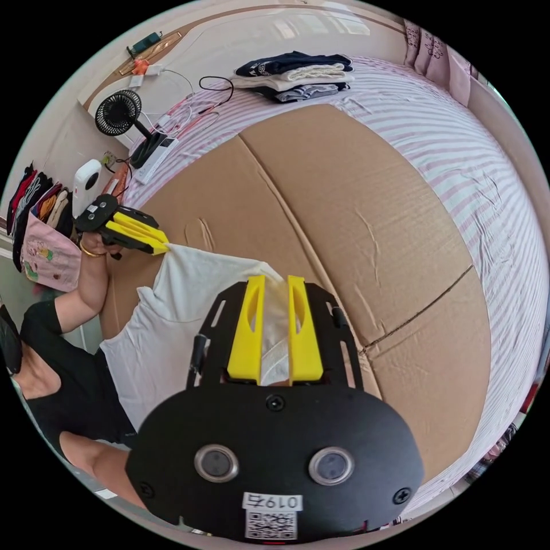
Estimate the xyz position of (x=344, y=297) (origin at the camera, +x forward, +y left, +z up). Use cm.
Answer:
(19.7, -9.0, -2.2)

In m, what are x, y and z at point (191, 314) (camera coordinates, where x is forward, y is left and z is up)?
(0.234, 0.135, -0.056)

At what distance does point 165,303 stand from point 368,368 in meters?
0.339

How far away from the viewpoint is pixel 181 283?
24.9cm

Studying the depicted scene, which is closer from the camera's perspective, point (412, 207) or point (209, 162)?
point (412, 207)

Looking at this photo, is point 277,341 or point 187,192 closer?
point 277,341

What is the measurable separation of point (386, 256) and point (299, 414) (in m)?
0.220

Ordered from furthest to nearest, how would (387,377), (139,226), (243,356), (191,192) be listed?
(191,192) > (139,226) > (387,377) > (243,356)

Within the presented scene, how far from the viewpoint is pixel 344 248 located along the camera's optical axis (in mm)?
204

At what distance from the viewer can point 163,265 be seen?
268 mm

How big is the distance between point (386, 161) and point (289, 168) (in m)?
0.182

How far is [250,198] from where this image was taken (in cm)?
24.9

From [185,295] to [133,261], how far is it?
0.729 feet

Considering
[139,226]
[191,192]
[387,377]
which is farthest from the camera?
[191,192]

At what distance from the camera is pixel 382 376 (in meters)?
0.168

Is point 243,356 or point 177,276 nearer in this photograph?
point 243,356

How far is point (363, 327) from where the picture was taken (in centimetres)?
18.5

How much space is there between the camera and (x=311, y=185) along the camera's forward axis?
0.227m

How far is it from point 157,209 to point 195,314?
0.287m

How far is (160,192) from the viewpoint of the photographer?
1.048ft

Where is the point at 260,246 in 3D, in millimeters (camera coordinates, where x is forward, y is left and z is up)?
(233, 21, 49)

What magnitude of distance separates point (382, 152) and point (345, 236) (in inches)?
8.12

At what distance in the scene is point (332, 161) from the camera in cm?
22.5
